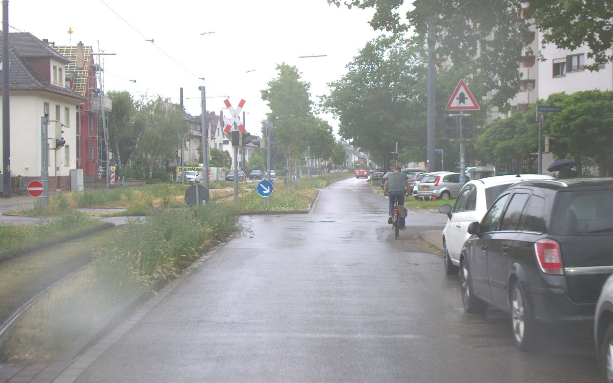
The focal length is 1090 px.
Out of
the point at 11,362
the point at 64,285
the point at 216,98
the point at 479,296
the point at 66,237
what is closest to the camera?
the point at 11,362

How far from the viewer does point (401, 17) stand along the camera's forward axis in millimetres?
29894

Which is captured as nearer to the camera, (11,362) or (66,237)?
(11,362)

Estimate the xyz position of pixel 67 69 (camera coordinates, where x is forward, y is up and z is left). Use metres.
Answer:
(76.83, 8.22, 16.65)

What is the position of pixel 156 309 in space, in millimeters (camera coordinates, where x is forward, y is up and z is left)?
(11851, -1312, 1603)

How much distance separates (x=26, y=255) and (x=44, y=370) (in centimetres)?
1129

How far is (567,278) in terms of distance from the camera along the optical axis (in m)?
8.69

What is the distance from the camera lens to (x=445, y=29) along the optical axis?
27256mm

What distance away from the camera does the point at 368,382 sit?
8061 millimetres

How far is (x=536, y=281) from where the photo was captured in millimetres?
8977

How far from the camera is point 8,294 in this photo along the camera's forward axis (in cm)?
1264

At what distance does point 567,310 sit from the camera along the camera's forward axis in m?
8.76

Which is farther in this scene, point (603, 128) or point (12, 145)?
point (12, 145)

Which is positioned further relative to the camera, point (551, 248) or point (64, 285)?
point (64, 285)

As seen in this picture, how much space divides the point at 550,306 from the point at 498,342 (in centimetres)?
122

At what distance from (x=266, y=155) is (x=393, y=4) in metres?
12.3

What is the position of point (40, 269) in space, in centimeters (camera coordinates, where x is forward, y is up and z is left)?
(1604, -119, 387)

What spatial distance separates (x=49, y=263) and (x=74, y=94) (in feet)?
203

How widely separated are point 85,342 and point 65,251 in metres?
9.86

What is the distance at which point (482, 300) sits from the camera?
11899mm

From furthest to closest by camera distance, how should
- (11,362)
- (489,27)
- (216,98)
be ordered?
(216,98) > (489,27) > (11,362)

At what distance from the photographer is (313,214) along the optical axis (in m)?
39.3

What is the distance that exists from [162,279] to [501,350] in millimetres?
5684
